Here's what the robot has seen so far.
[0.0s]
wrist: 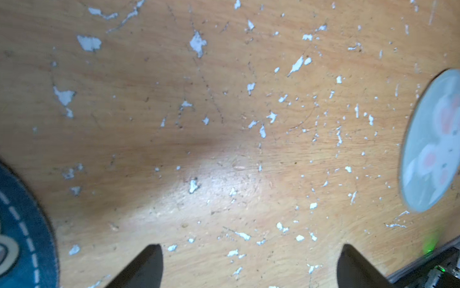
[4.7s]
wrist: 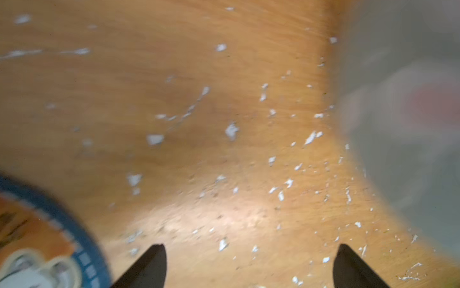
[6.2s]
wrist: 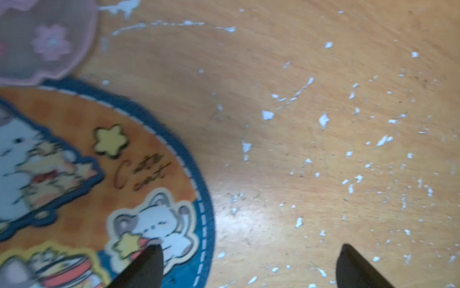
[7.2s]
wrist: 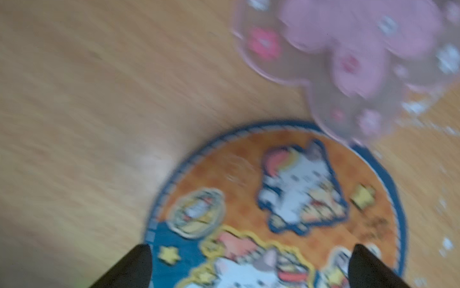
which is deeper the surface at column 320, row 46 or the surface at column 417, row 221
the surface at column 417, row 221
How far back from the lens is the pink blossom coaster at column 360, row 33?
12.6 centimetres
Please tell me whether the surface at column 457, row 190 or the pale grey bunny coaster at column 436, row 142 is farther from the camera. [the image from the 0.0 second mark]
the surface at column 457, row 190
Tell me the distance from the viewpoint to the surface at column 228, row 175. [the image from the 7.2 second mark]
14.1 centimetres
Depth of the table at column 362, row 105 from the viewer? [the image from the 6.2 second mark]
17.6 centimetres
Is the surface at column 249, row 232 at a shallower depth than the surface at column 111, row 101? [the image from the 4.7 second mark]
no
